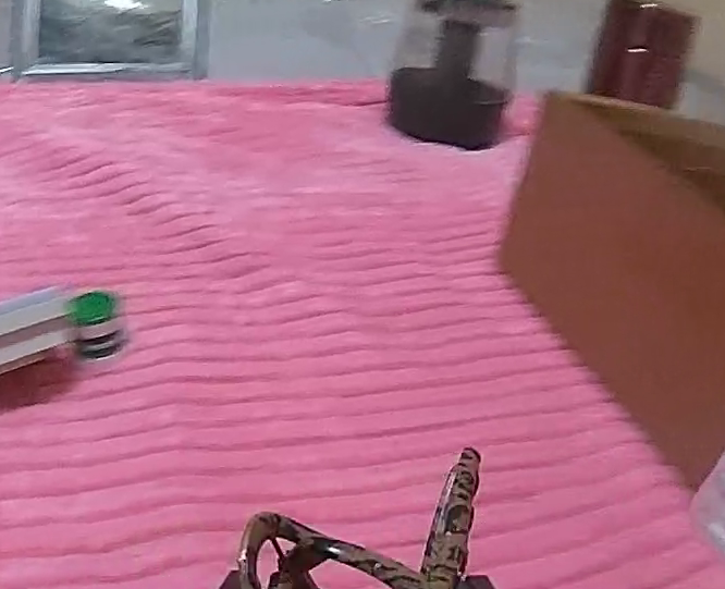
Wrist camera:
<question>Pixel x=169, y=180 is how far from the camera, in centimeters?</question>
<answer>Roughly 58.9 cm from the viewpoint.</answer>
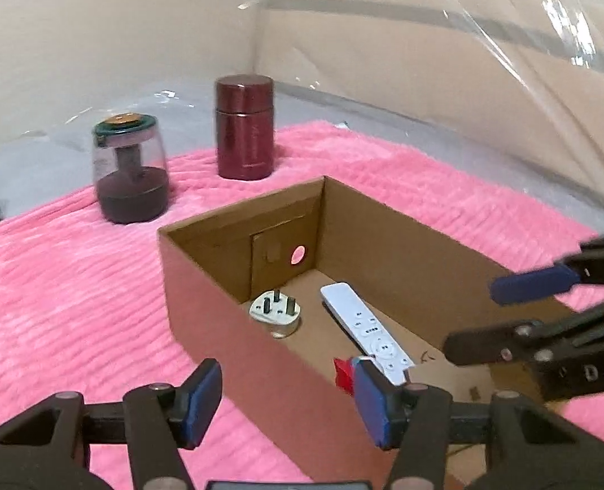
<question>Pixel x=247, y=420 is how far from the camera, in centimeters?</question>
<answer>Roughly 34.4 cm from the viewpoint.</answer>
